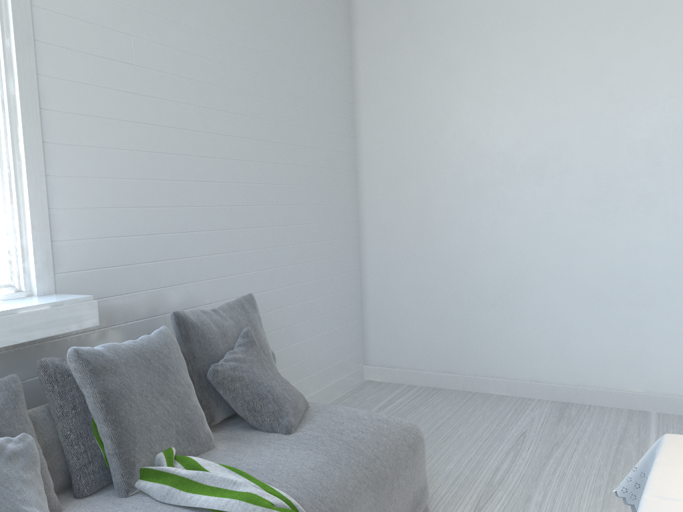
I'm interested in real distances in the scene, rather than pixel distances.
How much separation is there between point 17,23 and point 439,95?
10.5ft

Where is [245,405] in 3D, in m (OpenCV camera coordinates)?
(-0.45, 0.65, 2.77)

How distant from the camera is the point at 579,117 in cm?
436

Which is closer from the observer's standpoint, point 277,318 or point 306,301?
point 277,318

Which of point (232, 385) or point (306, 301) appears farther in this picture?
point (306, 301)

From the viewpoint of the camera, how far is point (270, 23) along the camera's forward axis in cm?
414

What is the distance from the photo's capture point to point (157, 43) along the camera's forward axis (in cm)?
323

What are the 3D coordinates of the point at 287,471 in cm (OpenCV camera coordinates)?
(-22, 81, 235)

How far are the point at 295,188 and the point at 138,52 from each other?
1595 millimetres

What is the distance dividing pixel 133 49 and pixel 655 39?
3.43 metres

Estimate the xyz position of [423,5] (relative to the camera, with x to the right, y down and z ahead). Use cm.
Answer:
(67, -214, 484)

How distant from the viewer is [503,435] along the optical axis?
3981mm

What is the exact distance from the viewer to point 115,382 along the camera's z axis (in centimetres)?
225

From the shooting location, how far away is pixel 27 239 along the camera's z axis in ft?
8.52

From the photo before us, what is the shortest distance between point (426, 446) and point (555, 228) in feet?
6.37

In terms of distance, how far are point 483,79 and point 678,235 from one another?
184 centimetres

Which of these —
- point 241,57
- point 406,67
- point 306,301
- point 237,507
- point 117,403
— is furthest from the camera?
point 406,67

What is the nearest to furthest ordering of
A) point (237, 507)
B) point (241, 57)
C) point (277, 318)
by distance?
point (237, 507) → point (241, 57) → point (277, 318)

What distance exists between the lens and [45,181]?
104 inches

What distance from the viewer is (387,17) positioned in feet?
16.4

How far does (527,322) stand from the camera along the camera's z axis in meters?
4.69

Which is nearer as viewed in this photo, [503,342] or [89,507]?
[89,507]

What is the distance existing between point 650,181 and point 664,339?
3.72ft
